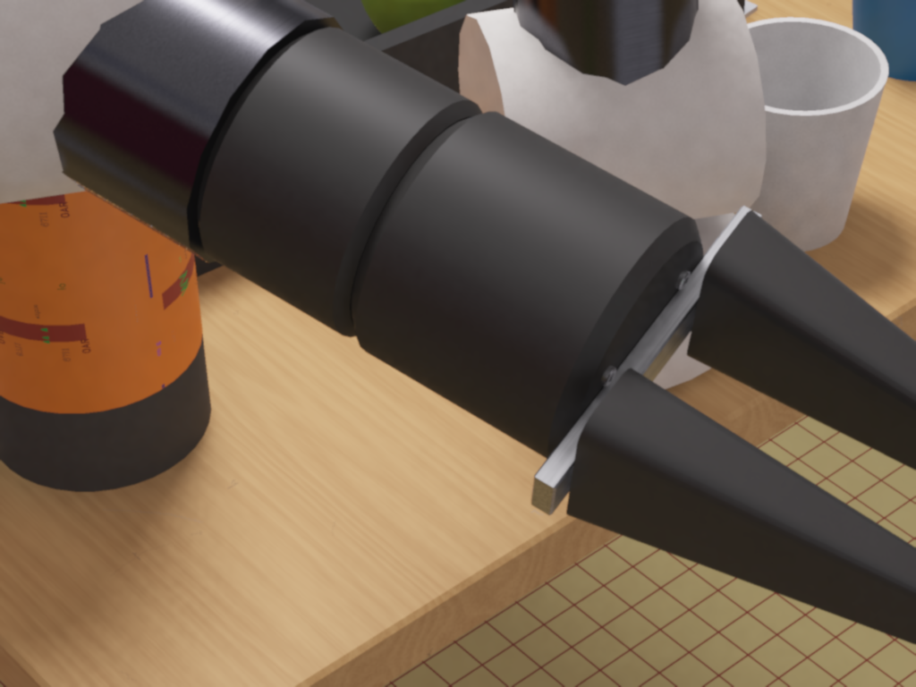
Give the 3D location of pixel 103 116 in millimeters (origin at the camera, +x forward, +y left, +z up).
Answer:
(579, 87, 56)

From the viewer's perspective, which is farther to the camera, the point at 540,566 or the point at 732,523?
the point at 540,566

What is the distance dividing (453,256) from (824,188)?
46.6cm

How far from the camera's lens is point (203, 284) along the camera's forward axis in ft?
3.29

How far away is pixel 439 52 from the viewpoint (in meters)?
1.02

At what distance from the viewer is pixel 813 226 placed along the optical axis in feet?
3.29

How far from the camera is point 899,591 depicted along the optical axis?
524mm

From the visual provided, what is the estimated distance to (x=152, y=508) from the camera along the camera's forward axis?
0.90m

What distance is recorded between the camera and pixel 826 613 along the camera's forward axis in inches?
72.91

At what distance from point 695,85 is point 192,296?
0.670 ft

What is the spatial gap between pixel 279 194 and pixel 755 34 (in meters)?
0.48

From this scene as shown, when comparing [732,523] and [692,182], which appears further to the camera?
[692,182]

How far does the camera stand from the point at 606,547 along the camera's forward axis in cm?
191.3

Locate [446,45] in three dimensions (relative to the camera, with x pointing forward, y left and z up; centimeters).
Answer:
(102.4, 0.5, 12.9)

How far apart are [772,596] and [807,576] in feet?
4.43

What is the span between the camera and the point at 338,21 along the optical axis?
1.16m

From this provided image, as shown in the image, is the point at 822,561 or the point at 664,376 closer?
the point at 822,561
